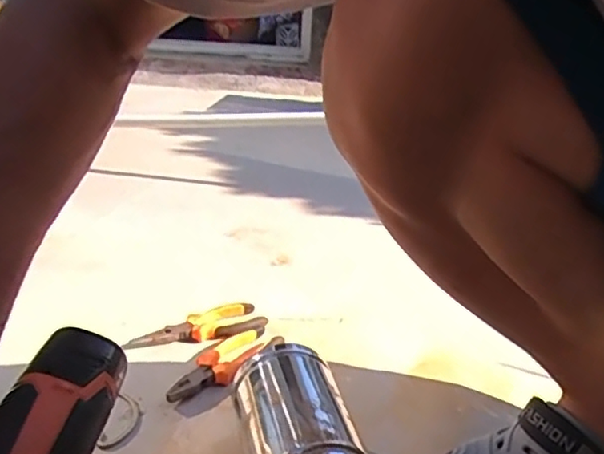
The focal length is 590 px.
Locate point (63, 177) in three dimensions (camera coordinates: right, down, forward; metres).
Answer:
(-0.132, -0.027, 0.327)

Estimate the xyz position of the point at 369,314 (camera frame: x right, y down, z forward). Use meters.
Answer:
(0.102, 0.132, 0.884)

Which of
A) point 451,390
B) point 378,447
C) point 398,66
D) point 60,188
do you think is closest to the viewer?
point 398,66

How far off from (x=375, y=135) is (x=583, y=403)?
0.979ft

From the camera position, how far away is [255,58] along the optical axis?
8.405 feet

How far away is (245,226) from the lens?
1.068 meters

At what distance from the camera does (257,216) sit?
3.694 ft

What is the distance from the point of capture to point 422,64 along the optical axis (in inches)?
8.89

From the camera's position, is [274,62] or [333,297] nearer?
[333,297]

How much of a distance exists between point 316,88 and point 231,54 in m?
0.440

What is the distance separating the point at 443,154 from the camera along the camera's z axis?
9.67 inches

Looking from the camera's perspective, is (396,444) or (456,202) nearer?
(456,202)

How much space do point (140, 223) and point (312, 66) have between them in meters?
1.544

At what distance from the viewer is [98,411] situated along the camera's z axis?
311 millimetres

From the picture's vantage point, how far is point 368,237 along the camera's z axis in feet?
3.323

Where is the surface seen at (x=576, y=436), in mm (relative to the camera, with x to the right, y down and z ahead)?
(196, 150, 420)

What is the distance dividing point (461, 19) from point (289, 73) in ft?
7.592

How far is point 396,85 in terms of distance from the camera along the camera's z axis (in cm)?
23.2

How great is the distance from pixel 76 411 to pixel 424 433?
37.1cm

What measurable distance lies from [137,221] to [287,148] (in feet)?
1.691

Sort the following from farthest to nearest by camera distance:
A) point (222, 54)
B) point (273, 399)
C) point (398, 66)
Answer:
1. point (222, 54)
2. point (273, 399)
3. point (398, 66)

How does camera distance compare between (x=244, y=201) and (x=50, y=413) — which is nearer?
(x=50, y=413)

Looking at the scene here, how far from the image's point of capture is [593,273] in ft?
0.918
